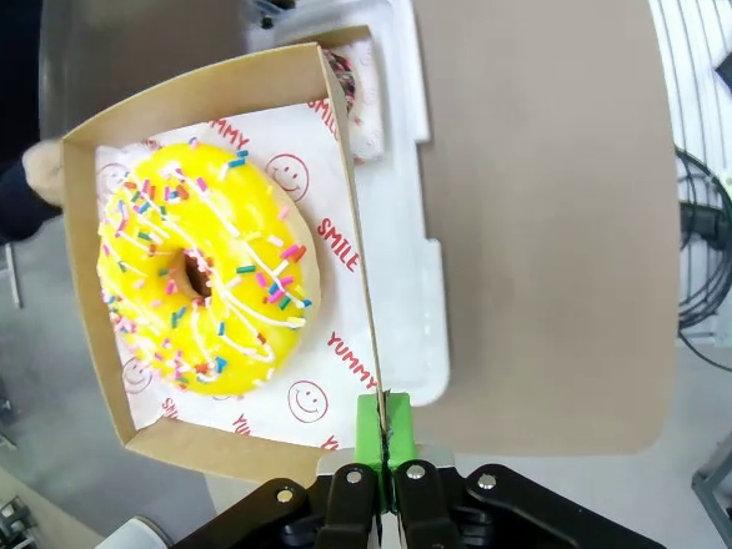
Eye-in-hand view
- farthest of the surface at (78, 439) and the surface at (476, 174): The surface at (78, 439).
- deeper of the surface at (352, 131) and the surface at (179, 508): The surface at (179, 508).
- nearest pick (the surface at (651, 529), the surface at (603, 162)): The surface at (603, 162).
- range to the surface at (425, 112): 16.6 inches.
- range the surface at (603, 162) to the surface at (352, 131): 10.1 inches.
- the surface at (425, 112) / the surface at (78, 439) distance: 125.1 inches.
